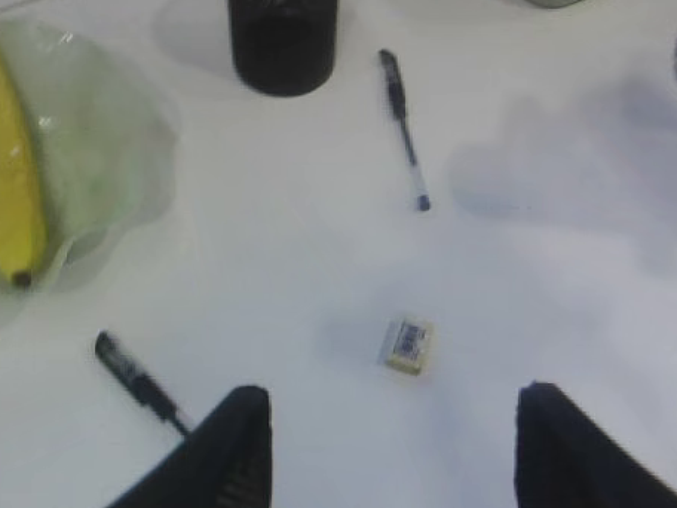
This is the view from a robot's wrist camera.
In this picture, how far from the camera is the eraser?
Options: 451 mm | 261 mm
451 mm
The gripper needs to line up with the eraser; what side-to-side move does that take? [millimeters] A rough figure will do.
11 mm right.
